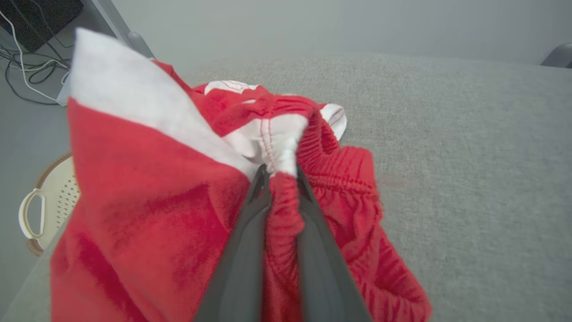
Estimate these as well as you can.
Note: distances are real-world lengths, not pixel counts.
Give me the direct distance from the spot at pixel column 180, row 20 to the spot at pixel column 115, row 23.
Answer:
About 199 mm.
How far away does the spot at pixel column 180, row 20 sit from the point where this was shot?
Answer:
About 530 mm.
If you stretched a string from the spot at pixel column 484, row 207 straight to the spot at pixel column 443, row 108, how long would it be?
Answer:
About 82 mm.
